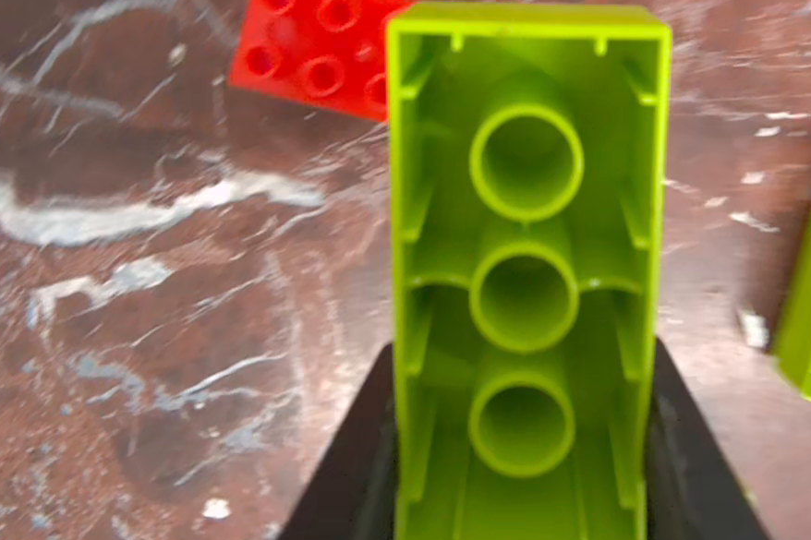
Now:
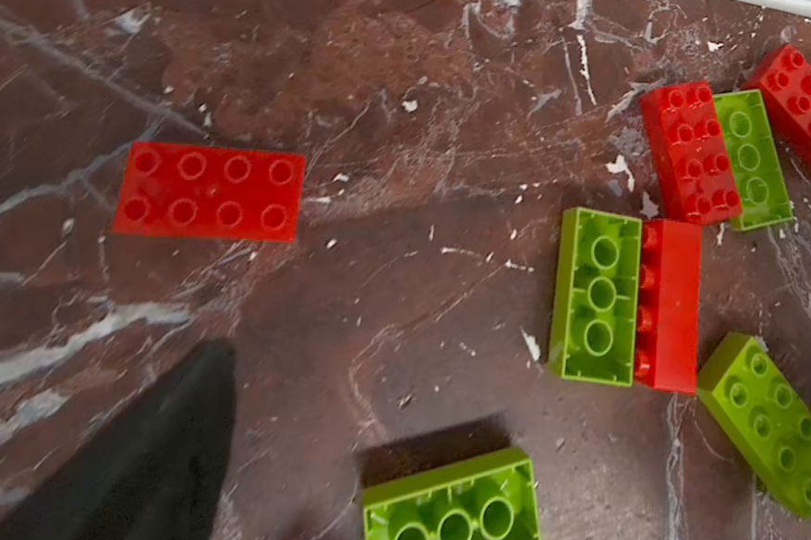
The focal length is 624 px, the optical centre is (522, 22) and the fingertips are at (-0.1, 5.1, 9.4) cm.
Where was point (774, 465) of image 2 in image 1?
out of view
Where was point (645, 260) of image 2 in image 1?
out of view
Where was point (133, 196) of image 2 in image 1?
[259, 39]
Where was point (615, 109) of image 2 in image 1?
out of view
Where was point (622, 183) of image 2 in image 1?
out of view
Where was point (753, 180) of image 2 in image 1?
out of view
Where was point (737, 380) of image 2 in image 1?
out of view
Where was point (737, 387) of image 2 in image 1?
out of view
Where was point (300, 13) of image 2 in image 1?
out of view
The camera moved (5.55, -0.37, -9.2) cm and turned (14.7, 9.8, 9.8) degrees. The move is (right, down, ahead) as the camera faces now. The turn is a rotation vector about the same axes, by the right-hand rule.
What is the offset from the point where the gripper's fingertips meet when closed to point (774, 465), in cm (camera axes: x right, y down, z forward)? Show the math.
In image 1: out of view, so can't triangulate
Estimated depth: about 27.0 cm
Right of the camera: about 11.0 cm
Down from the camera: about 18.0 cm
From the fingertips = (right, down, depth) - fingertips = (11.0, 18.0, 27.0) - (-0.1, 5.1, 9.4) = (11.1, 12.9, 17.6) cm
Between the fingers? no
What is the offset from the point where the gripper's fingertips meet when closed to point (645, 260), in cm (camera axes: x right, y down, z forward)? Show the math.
In image 1: out of view, so can't triangulate
Estimated depth: about 27.9 cm
Right of the camera: about 5.5 cm
Down from the camera: about 10.0 cm
From the fingertips = (right, down, depth) - fingertips = (5.5, 10.0, 27.9) - (-0.1, 5.1, 9.4) = (5.6, 4.9, 18.5) cm
Between the fingers? no
